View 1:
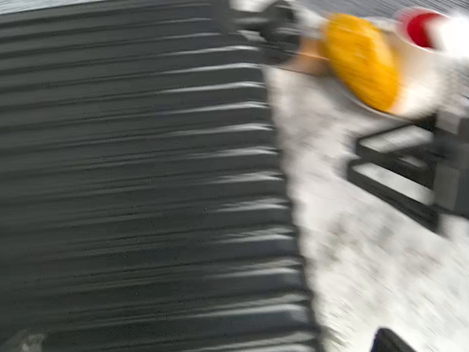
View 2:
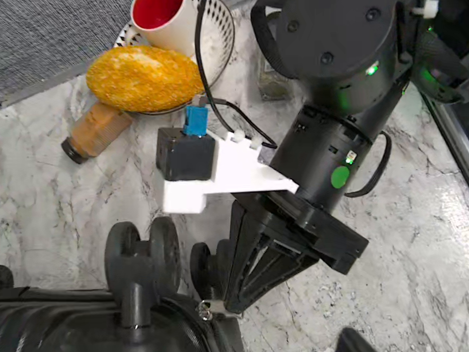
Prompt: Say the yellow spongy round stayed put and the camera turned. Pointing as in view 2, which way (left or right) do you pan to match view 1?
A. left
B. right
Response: A

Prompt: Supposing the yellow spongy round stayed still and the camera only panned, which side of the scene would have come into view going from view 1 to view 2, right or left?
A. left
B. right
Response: B

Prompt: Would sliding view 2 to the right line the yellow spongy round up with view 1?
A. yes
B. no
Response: A

